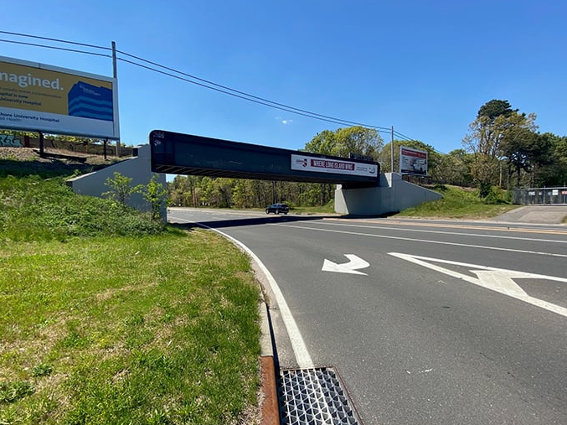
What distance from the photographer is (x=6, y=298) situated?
413cm

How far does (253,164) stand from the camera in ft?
73.9

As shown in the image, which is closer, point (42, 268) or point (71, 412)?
point (71, 412)

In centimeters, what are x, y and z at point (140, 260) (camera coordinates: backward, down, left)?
(-712, 123, 369)

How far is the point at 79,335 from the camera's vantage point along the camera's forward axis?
324 cm

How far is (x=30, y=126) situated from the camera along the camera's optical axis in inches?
650

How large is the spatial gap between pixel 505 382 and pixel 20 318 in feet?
18.6

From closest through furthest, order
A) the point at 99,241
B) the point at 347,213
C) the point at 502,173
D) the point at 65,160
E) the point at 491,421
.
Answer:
the point at 491,421, the point at 99,241, the point at 65,160, the point at 347,213, the point at 502,173

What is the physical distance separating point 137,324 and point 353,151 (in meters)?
45.6

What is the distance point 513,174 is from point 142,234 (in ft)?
206

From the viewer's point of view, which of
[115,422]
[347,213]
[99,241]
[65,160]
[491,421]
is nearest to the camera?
[115,422]

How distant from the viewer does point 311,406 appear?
8.34 feet

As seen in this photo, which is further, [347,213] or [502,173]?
[502,173]

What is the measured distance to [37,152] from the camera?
1870 centimetres

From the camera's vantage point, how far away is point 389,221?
22.9 meters

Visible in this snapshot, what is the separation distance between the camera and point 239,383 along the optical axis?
2.57 m

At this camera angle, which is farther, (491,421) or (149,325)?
(149,325)

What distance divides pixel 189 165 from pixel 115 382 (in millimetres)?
17676

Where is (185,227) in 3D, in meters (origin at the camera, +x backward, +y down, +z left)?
(-19.27, 1.04, 6.77)

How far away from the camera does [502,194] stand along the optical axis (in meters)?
35.3

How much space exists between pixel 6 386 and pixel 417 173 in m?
38.9

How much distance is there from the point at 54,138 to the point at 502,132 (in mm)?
48854

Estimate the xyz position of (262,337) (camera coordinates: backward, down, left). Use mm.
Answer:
(-3607, 1584, 276)
